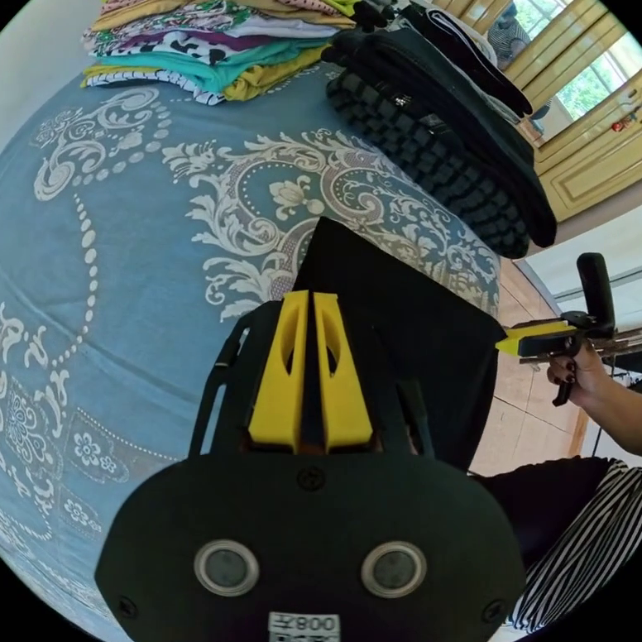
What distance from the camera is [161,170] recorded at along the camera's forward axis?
22.1 cm

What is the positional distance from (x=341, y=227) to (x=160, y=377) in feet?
0.85

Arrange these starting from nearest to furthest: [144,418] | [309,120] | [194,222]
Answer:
[144,418]
[194,222]
[309,120]

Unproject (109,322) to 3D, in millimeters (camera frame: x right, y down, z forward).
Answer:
(-224, 6, 185)

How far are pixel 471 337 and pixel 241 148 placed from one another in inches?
16.66

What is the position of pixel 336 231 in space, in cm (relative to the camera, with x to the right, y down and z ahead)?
(1.9, -10.6, 26.4)

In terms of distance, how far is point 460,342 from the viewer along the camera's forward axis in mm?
290

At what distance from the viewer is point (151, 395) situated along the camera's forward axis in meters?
0.19

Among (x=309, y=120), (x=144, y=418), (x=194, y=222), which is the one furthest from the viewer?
(x=309, y=120)

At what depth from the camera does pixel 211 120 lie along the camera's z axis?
0.25 meters

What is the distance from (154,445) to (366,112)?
50.6 centimetres

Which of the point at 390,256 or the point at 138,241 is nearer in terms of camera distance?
the point at 138,241

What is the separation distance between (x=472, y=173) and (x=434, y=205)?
0.288 feet

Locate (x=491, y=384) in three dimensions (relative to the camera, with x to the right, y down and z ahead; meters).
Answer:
(0.263, 0.101, 0.300)

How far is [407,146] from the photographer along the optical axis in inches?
11.15

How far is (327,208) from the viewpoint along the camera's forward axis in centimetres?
28.1

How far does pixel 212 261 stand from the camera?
0.769 feet

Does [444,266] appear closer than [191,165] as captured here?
No

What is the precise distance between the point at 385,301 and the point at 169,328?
24.0cm

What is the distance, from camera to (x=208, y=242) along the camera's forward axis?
0.23 m

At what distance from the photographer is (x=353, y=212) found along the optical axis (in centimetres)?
29.1

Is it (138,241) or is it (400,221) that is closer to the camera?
(138,241)

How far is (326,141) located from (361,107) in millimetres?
79
